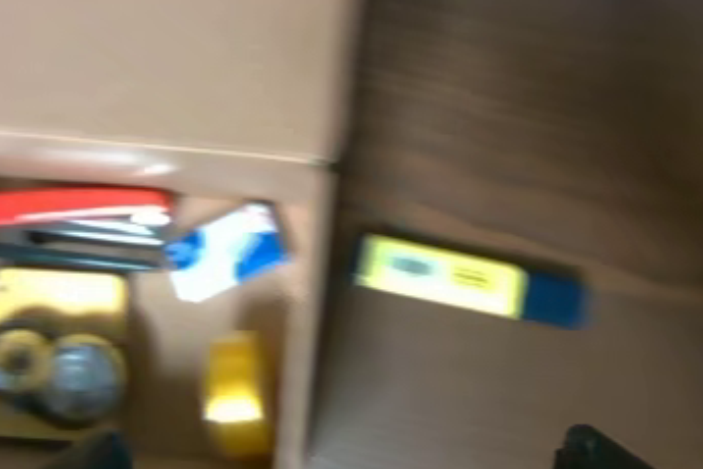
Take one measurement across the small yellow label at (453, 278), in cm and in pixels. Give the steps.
True size: about 8.0 cm
Edge pixels: (360, 258), (522, 293)
Size in the image = sqrt((522 - 360)^2 + (293 - 258)^2) = 166 px
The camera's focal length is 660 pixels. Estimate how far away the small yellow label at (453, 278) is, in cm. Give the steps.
Depth = focal length * true size / size in the image = 660 * 8.0 / 166 = 31.8 cm
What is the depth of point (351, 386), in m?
0.329
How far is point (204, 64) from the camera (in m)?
0.246
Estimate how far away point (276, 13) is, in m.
0.250
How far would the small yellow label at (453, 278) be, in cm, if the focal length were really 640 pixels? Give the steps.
Depth = focal length * true size / size in the image = 640 * 8.0 / 166 = 30.8 cm
